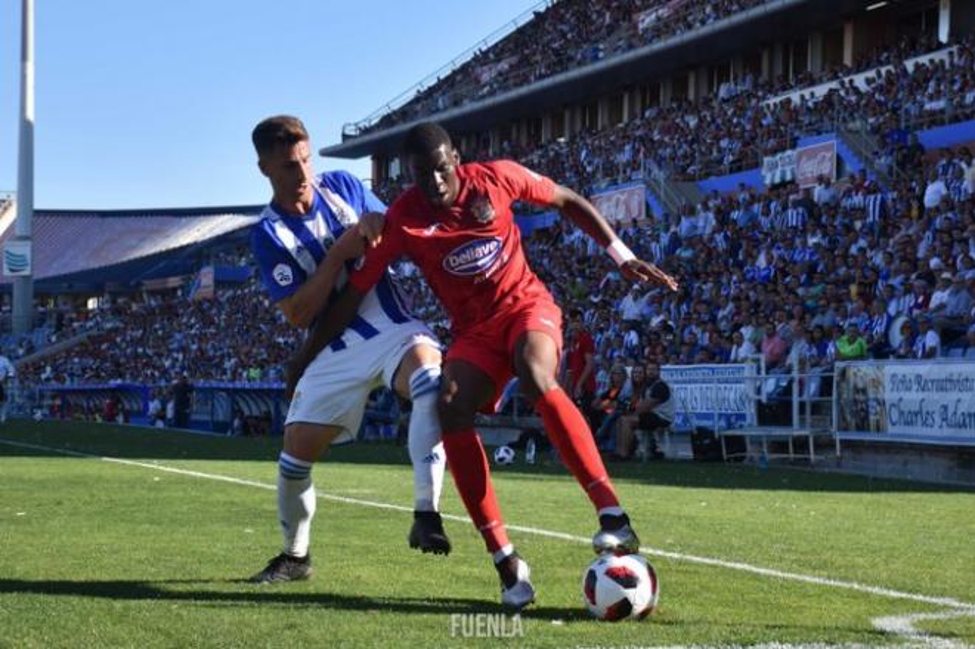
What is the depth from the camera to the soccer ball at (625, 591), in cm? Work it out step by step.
Edges: (582, 587), (658, 587)
True span across the line of sight ≈ 27.8 cm
Span in the image = 658 − 582 = 76 px
Focal length ≈ 1400 px
Distance from the camera = focal length × true span / span in the image = 1400 × 27.8 / 76 = 512.1 cm
